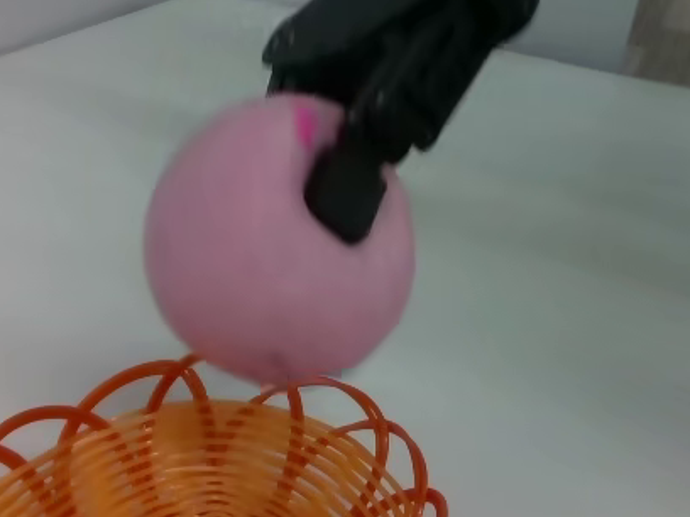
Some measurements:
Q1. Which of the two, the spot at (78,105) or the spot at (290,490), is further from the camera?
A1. the spot at (78,105)

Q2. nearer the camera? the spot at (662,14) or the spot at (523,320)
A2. the spot at (523,320)

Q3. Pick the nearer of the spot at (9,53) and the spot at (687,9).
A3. the spot at (9,53)

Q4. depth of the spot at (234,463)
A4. 29.4 centimeters

